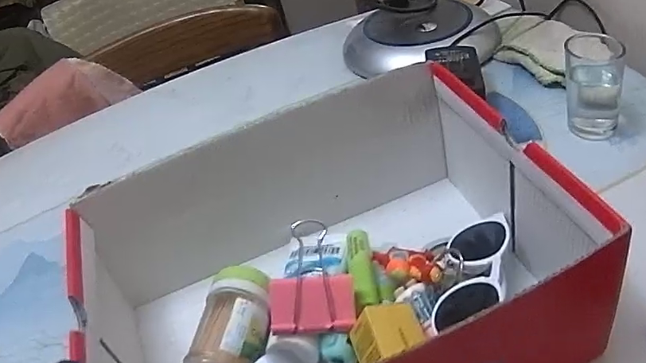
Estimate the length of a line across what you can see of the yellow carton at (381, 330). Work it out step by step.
Actual size ≈ 4.1 cm
Edge pixels: (353, 344), (416, 315)
Apparent size = √((416 - 353)² + (344 - 315)²) = 69 px
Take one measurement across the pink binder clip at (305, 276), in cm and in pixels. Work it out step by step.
Actual size ≈ 4.3 cm
Edge pixels: (277, 278), (347, 274)
Apparent size = √((347 - 277)² + (278 - 274)²) = 70 px
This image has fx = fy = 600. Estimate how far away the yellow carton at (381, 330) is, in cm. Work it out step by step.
Depth = focal length · actual size / apparent size = 600 · 4.1 / 69 = 35.7 cm
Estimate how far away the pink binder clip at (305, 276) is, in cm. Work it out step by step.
Depth = focal length · actual size / apparent size = 600 · 4.3 / 70 = 36.9 cm
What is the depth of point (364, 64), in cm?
63.9
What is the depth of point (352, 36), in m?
0.671
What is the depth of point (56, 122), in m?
0.802
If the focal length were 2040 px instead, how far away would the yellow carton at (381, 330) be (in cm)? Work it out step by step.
Depth = focal length · actual size / apparent size = 2040 · 4.1 / 69 = 121.2 cm
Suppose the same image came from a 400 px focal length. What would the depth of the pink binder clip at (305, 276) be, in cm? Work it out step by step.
Depth = focal length · actual size / apparent size = 400 · 4.3 / 70 = 24.6 cm
